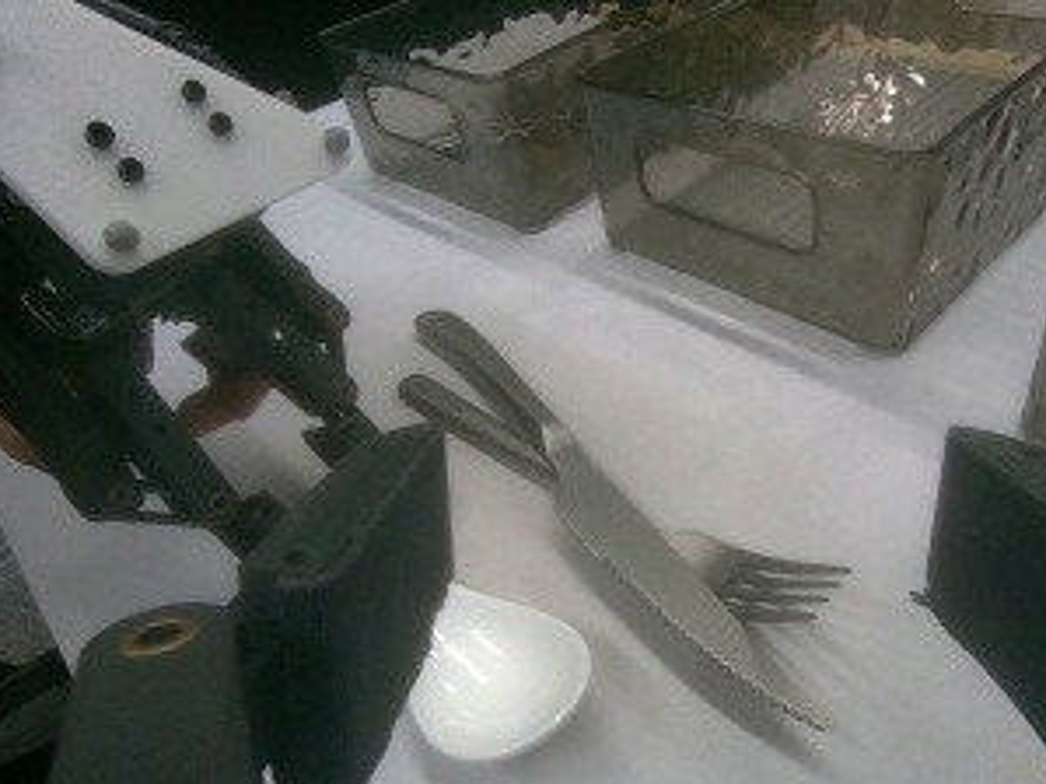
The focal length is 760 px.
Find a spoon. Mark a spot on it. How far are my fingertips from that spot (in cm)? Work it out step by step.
Where the fingertips would meet: pixel (681, 465), depth ≈ 11.2 cm
Spoon: pixel (495, 691), depth ≈ 20.0 cm
Ahead = object depth - fingertip depth = 20.0 - 11.2 = 8.8 cm
Right of the fingertips ≈ -4.2 cm
Down from the fingertips ≈ 6.5 cm
Total distance = sqrt(ahead^2 + right^2 + down^2) = sqrt(8.8^2 + (-4.2)^2 + 6.5^2) = 11.7 cm
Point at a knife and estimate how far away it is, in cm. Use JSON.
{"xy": [599, 512], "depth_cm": 22.8}
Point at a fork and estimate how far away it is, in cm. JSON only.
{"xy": [764, 586], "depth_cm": 21.1}
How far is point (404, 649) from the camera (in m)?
0.08
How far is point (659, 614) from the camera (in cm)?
20.2
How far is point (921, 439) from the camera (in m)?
0.24
